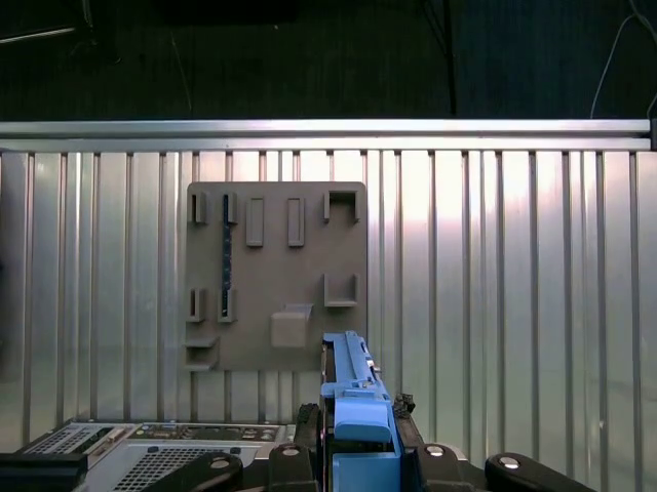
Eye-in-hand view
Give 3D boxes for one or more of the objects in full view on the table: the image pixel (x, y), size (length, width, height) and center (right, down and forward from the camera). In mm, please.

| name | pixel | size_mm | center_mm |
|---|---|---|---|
| gray plastic board | [272, 269] | [213, 205, 142] | [-60, 30, 400] |

